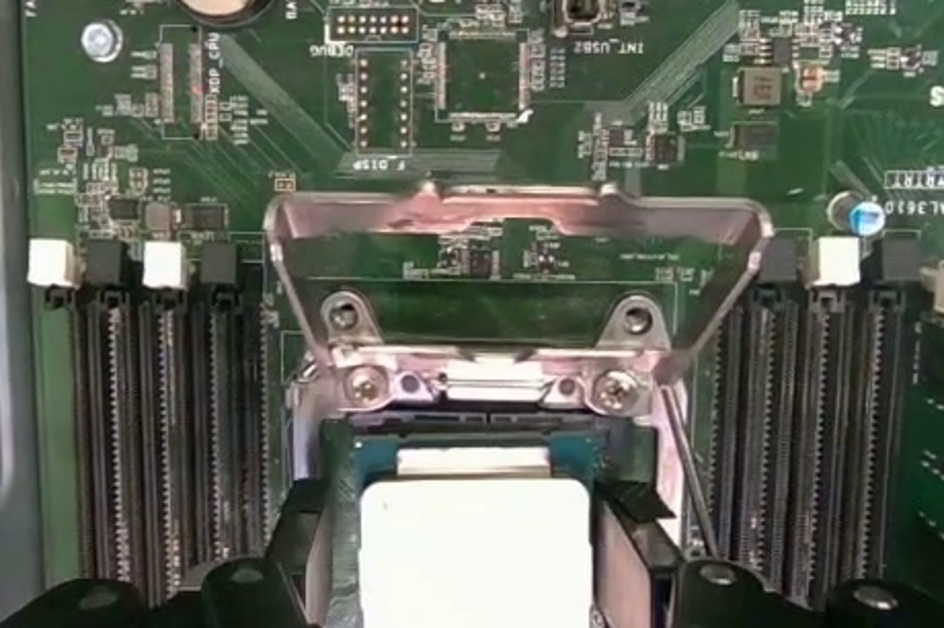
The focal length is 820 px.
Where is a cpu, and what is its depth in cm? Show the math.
Location: (470, 573)
Edge pixels: (360, 577), (592, 577)
Span in pixels = 592 - 360 = 232 px
Actual span ≈ 4.3 cm
Distance from the camera = focal length * actual span / span in pixels = 820 * 4.3 / 232 = 15.2 cm
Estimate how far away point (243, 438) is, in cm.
16.2
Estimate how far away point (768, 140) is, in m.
0.15
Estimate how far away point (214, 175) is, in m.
0.16
